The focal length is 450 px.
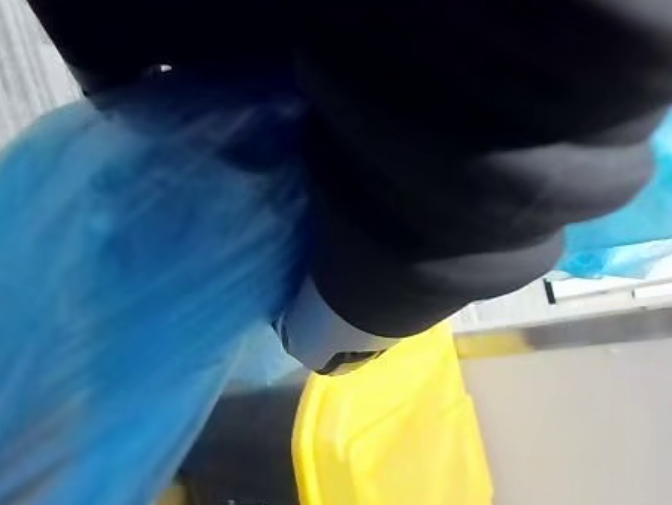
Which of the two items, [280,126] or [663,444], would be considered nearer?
[280,126]

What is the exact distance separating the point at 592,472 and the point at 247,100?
670mm

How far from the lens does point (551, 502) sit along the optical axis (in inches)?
23.61

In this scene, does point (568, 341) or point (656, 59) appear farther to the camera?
point (568, 341)

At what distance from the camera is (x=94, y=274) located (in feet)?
0.304

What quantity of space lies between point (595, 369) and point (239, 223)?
587 millimetres

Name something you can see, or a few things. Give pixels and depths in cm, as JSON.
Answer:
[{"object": "bag", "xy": [33, 362], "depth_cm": 9.3}]

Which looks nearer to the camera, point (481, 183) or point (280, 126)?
point (481, 183)

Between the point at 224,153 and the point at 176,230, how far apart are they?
0.020 metres

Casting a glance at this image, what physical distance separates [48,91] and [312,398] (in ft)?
1.931

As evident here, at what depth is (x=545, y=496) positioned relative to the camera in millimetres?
604

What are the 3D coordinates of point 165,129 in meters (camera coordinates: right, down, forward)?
(-0.035, -0.025, 0.091)

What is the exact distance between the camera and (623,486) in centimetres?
55.0

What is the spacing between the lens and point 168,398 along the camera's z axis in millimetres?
109

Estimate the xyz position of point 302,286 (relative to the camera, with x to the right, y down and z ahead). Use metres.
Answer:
(-0.009, 0.009, 0.112)

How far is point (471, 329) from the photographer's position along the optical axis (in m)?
0.643

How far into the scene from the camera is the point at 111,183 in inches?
3.70

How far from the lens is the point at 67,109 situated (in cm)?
9.9
